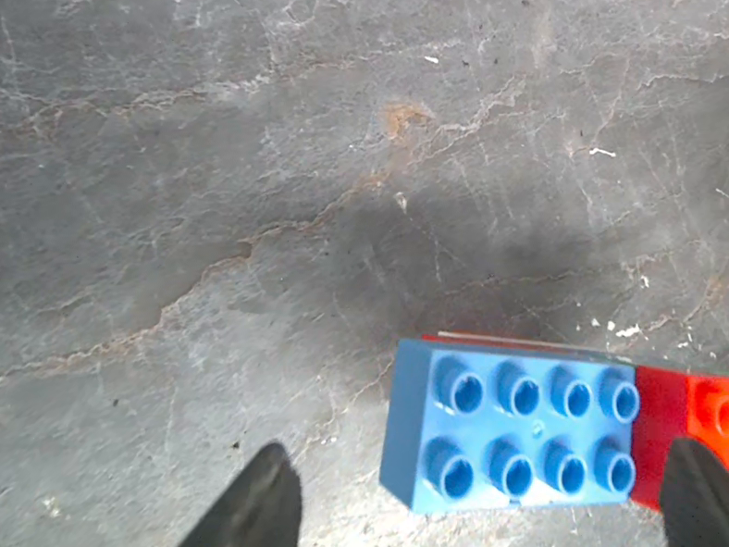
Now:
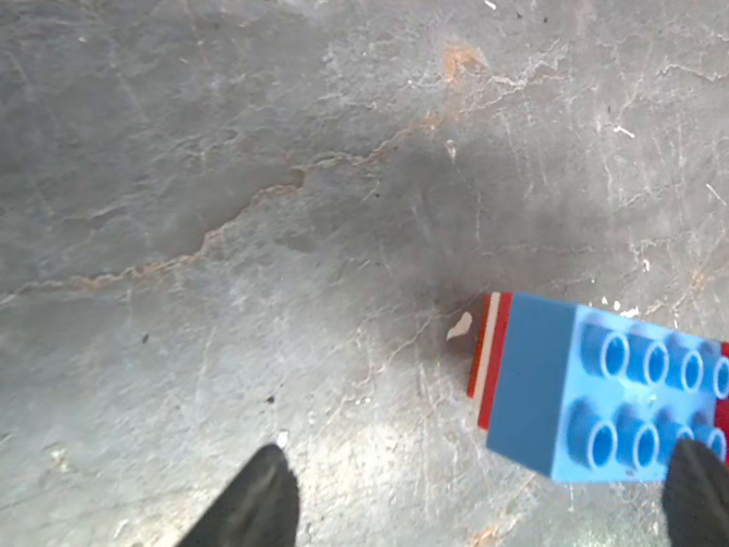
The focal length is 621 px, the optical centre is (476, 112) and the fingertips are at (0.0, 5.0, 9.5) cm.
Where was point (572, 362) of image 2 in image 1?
[429, 404]
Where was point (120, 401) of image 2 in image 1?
[98, 456]
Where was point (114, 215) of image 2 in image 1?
[80, 303]
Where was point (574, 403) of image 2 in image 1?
[433, 442]
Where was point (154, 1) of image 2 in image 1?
[99, 123]
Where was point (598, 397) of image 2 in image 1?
[463, 434]
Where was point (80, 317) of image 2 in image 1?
[58, 390]
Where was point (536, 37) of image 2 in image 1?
[486, 80]
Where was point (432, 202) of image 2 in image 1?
[385, 252]
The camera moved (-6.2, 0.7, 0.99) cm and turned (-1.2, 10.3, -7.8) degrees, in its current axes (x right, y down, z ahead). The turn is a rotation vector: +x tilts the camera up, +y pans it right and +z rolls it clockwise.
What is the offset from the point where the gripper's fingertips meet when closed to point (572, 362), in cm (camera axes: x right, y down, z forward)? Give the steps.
Same point in image 1: (429, 404)
Lens distortion: small
With the camera's turn undone = (429, 404) rotated by (1.2, -10.3, 7.8) degrees = (275, 381)
Disparity in x = 275 − 572 = -297 px
Pixels from centre = 275 − 476 = -201 px
Depth = (focal length × move right − pixels from centre × move ahead) ÷ disparity = (621 × (-6.2) − (-201) × 0.99) ÷ (-297) = (-3850.2 − (-198.99)) ÷ (-297) = -3651.21 ÷ (-297) = 12.3 cm
Right of the camera ≈ 1.9 cm
Down from the camera ≈ 4.6 cm
Offset = (right, down, depth) − fingertips = (1.9, 4.6, 12.3) − (0.0, 5.0, 9.5) = (1.9, -0.4, 2.8) cm
Is that point where the fingertips would close? no
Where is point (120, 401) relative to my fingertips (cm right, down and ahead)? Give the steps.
Same point in image 1: (98, 456)
Lens distortion: small
With the camera's turn undone = (98, 456) rotated by (1.2, -10.3, 7.8) degrees = (-122, 419)
Disparity in x = -122 − 120 = -242 px
Pixels from centre = -122 − 476 = -598 px
Depth = (focal length × move right − pixels from centre × move ahead) ÷ disparity = (621 × (-6.2) − (-598) × 0.99) ÷ (-242) = (-3850.2 − (-592.02)) ÷ (-242) = -3258.18 ÷ (-242) = 13.5 cm
Right of the camera ≈ -7.7 cm
Down from the camera ≈ 5.9 cm
Offset = (right, down, depth) − fingertips = (-7.7, 5.9, 13.5) − (0.0, 5.0, 9.5) = (-7.7, 0.9, 4.0) cm
Is that point where the fingertips would close? no
